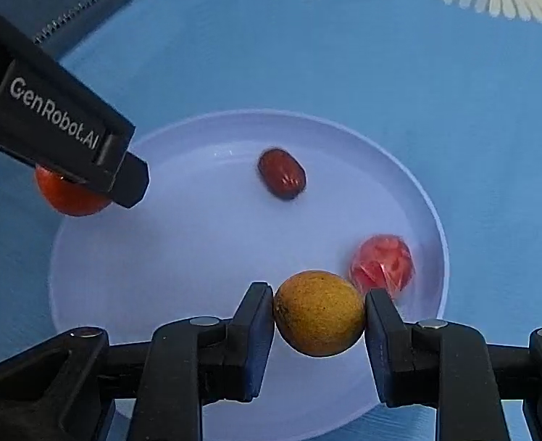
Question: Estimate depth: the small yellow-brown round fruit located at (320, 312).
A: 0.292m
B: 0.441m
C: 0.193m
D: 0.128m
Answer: D

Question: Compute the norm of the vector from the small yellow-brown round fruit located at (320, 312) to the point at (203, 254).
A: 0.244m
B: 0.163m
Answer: B

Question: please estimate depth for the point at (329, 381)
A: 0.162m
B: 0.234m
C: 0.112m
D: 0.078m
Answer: B

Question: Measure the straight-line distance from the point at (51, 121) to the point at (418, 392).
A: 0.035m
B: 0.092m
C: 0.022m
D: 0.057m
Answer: B

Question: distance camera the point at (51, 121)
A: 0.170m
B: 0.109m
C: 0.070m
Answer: B

